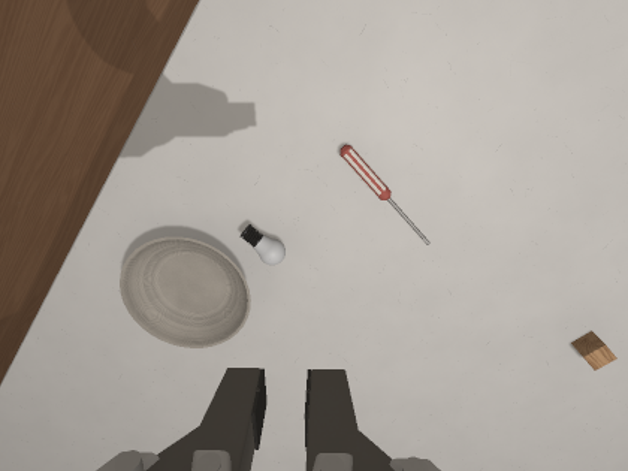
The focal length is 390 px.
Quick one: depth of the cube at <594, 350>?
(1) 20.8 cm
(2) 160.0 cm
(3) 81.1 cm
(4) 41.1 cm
4
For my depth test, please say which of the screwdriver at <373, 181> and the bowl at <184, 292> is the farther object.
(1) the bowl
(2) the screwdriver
1
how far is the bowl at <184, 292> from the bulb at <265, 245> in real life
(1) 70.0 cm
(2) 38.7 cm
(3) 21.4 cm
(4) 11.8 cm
4
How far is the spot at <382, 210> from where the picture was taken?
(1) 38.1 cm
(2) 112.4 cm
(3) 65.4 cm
1
